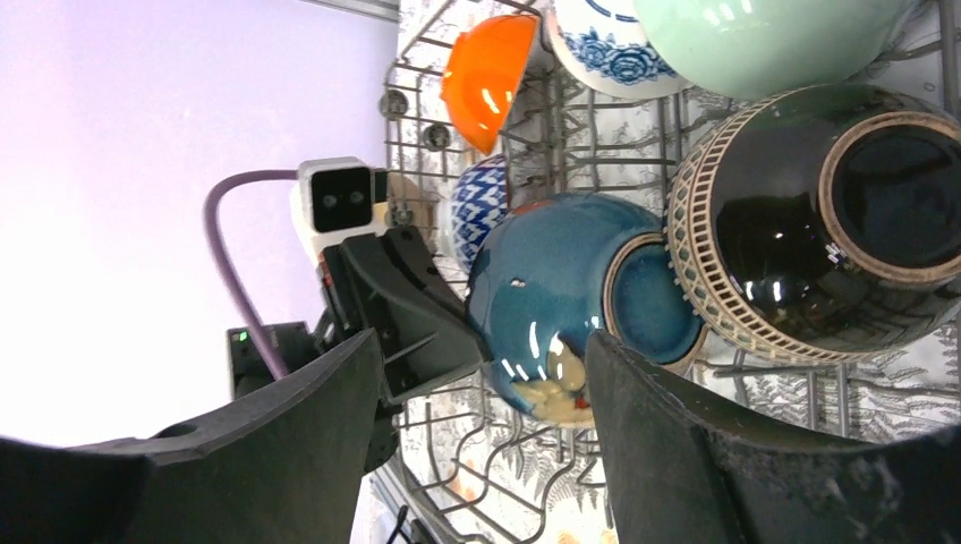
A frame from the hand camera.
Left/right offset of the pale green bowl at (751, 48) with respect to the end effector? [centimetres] Around 10.6 cm right.
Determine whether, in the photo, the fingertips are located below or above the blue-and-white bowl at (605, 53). The fingertips appear below the blue-and-white bowl at (605, 53) in the photo.
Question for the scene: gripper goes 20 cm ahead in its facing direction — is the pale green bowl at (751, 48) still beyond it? No.
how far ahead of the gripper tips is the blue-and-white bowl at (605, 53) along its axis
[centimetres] 17.4 cm forward.
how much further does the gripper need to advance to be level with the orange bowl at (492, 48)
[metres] Roughly 0.288 m ahead of the tips.
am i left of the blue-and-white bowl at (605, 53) Yes.
